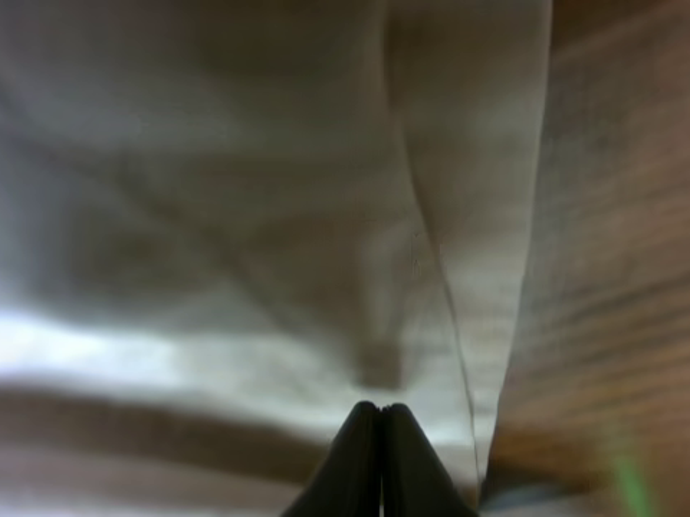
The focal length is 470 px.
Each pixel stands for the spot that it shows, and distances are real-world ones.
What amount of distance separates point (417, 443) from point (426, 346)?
0.03 metres

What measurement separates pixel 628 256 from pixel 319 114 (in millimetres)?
60

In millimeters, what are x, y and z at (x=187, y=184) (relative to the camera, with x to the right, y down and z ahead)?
(-25, -12, 78)

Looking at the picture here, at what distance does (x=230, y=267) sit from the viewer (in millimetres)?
89

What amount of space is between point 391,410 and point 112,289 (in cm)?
5.9

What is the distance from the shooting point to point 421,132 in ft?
0.22

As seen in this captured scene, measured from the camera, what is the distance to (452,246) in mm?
82

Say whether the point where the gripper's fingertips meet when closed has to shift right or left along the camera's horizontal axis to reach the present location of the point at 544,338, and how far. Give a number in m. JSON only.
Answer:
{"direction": "right", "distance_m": 0.036}

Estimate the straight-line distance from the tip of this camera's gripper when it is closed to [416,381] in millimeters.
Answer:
19

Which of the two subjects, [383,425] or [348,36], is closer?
[348,36]

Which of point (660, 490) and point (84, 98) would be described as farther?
point (660, 490)

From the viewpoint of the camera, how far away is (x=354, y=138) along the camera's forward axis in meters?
0.07

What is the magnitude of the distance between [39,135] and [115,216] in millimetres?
16

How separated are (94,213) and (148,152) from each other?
0.057 ft

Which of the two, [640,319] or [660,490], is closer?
[640,319]

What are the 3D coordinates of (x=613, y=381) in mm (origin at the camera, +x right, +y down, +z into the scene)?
(63, 29, 105)

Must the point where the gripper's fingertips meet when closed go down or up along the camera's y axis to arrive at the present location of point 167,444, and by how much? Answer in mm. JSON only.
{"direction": "down", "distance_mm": 19}

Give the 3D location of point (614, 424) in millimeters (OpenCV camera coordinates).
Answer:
(71, 44, 118)

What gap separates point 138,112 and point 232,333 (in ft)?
0.16

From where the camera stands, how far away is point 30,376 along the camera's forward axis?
0.388ft

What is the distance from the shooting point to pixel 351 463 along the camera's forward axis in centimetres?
6.7

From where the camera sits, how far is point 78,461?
0.15 metres

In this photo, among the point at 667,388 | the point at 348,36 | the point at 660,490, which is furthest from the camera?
the point at 660,490

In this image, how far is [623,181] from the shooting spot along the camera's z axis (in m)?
0.07

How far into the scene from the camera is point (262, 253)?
0.284 ft

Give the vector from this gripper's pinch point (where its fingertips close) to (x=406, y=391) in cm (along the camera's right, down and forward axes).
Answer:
(0.8, -0.2, 1.8)

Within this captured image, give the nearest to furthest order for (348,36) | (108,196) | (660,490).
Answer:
(348,36) < (108,196) < (660,490)
